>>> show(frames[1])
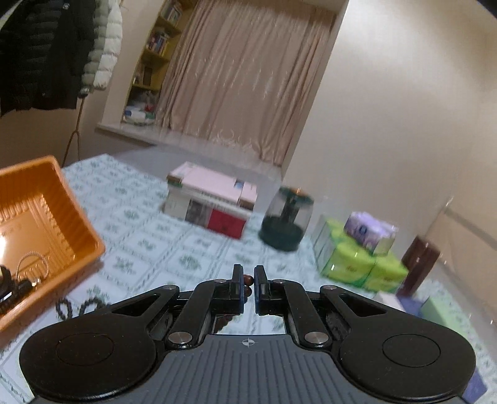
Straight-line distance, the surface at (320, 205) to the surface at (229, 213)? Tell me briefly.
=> Around 78.1 cm, point to point.
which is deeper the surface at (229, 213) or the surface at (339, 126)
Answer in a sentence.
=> My answer is the surface at (339, 126).
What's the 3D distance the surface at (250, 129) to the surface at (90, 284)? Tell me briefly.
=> Straight line: 198.5 cm.
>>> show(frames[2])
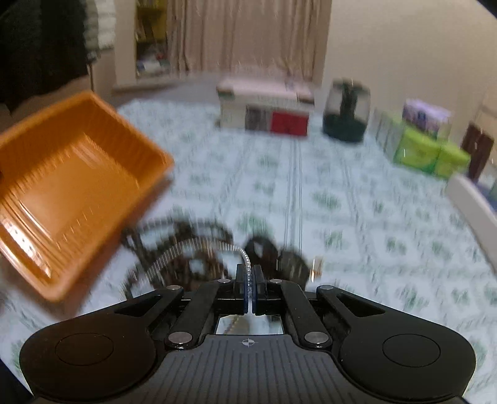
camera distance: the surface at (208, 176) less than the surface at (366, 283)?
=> No.
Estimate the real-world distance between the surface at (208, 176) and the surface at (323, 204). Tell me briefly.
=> roughly 18.8 cm
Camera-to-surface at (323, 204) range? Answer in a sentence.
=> I'd estimate 33.4 cm.
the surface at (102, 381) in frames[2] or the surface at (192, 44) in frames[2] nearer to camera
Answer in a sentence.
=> The surface at (102, 381) in frames[2] is nearer the lens.
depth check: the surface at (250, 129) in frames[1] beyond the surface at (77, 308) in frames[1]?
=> Yes.
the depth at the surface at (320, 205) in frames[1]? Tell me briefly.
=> Somewhere near 121.8 cm.
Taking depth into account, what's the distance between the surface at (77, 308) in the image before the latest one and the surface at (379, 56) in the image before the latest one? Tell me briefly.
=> Roughly 180.4 cm.
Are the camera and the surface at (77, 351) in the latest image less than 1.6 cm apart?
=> No.
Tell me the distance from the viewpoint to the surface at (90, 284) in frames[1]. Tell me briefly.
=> Looks like 29.3 cm.
